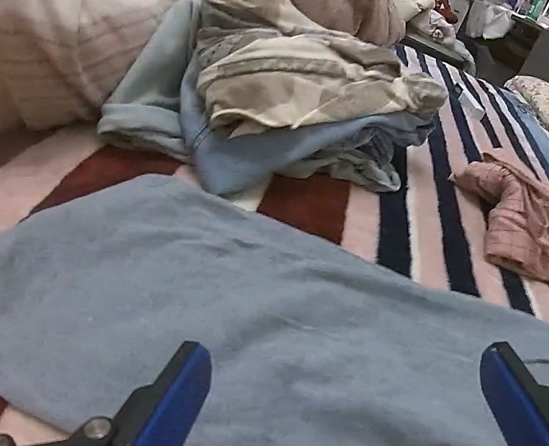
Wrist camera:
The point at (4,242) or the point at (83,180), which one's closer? The point at (4,242).
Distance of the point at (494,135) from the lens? Roughly 67.9cm.
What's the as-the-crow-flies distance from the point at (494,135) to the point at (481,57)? Roughly 117.9cm.
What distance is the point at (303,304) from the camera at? Roughly 23.4cm.
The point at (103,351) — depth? Roughly 18.2cm.
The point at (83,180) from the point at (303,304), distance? Roughly 18.7cm.
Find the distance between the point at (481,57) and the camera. Roughly 154.9cm.
